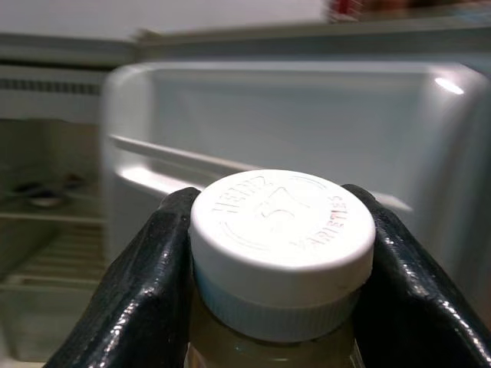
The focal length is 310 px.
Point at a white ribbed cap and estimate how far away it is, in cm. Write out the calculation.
Location: (281, 239)
Edge pixels: (192, 247), (370, 264)
Size in pixels = sqrt((370 - 192)**2 + (264 - 247)**2) = 179 px
True size ~ 3.6 cm
Depth = focal length * true size / size in pixels = 310 * 3.6 / 179 = 6.2 cm
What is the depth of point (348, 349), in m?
0.068
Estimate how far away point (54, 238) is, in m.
0.882
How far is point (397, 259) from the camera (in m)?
0.061
